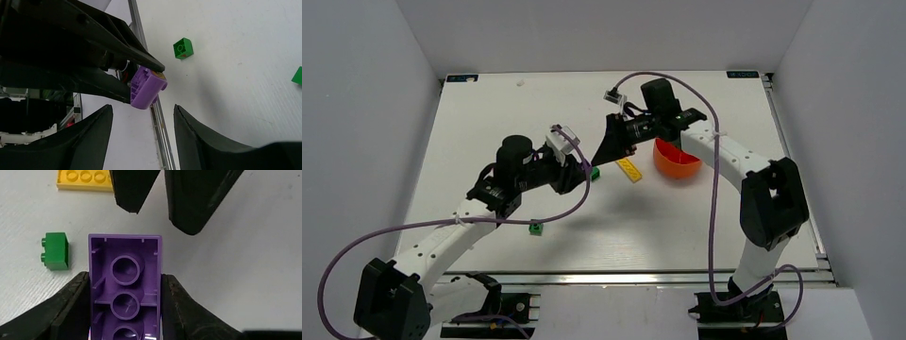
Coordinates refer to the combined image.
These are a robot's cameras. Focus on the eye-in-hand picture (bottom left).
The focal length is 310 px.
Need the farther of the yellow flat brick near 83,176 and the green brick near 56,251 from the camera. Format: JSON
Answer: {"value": "yellow flat brick"}
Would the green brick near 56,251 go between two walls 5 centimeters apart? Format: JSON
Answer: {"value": true}
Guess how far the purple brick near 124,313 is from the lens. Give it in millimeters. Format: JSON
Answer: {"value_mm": 134}
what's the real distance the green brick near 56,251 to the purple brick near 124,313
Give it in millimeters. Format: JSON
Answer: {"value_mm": 188}
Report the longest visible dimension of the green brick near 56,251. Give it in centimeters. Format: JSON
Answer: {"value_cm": 4.0}
